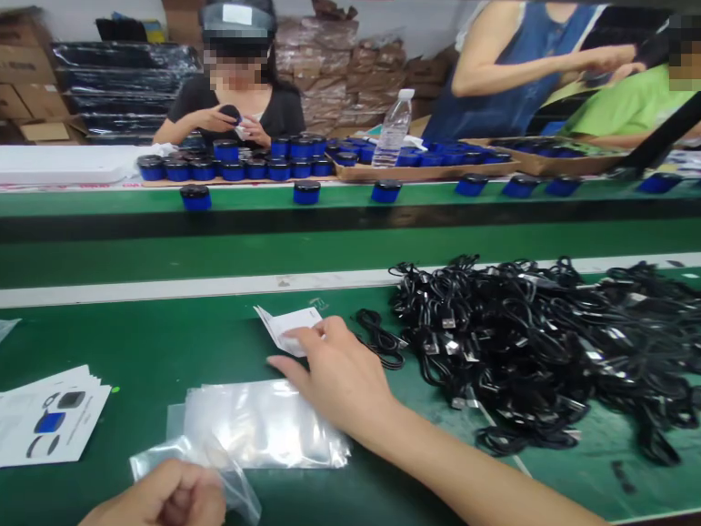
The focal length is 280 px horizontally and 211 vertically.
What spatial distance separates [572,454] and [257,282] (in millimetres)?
376

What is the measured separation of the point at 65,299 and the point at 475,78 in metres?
1.187

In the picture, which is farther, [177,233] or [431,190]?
[431,190]

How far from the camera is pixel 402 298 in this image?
387 mm

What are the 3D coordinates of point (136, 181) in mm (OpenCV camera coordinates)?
(-544, -280, 629)

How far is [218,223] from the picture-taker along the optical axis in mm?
691

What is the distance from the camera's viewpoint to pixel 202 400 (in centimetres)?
23.6

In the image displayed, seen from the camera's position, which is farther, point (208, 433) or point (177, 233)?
point (177, 233)

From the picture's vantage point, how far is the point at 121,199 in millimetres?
559

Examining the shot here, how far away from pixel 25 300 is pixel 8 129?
3.841m

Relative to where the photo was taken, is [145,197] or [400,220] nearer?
[145,197]

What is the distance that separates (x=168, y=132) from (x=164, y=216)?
45.0 cm

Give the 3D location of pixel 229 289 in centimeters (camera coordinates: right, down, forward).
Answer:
(-16.5, 4.9, 36.5)

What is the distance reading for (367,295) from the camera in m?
0.414

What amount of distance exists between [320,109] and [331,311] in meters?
3.215

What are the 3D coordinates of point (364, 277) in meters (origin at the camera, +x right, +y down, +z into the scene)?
(0.018, 0.030, 0.443)

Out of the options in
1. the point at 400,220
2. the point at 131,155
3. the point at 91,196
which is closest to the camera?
the point at 91,196

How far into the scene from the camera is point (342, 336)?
10.25 inches

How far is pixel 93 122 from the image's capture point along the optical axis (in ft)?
6.176

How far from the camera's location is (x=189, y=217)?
614 mm

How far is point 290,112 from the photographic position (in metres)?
0.937

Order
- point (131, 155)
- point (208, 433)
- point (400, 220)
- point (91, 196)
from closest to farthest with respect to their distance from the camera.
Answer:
point (208, 433), point (91, 196), point (131, 155), point (400, 220)

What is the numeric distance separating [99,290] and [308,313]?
0.948 feet
